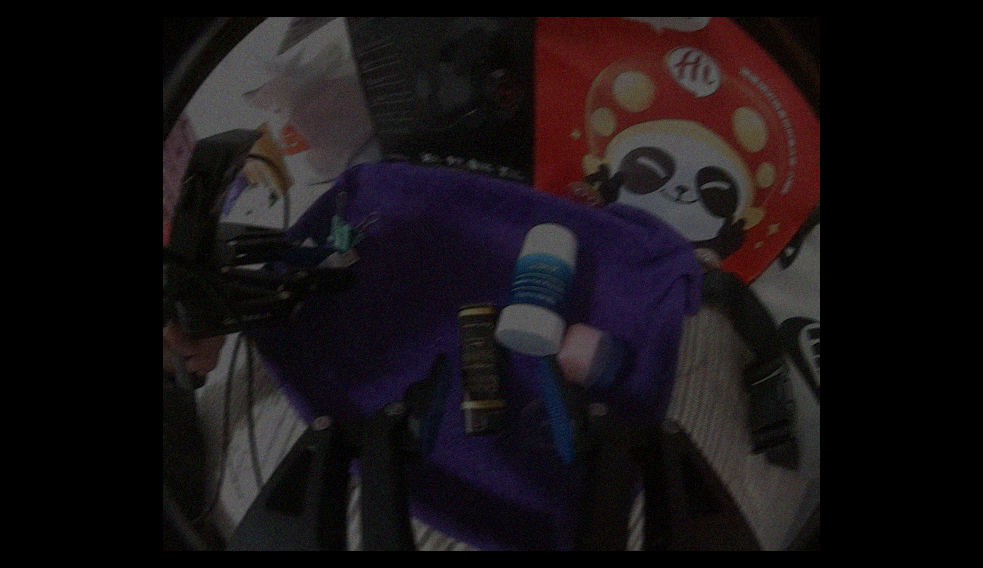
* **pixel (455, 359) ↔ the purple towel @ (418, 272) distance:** 75 mm
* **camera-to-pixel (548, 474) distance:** 110 mm
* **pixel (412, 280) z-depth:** 180 mm
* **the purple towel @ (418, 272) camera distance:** 183 mm
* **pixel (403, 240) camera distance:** 201 mm
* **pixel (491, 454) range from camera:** 119 mm
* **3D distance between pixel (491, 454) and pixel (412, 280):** 131 mm
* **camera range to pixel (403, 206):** 220 mm
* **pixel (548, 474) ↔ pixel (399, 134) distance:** 341 mm
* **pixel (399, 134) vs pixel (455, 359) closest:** pixel (455, 359)
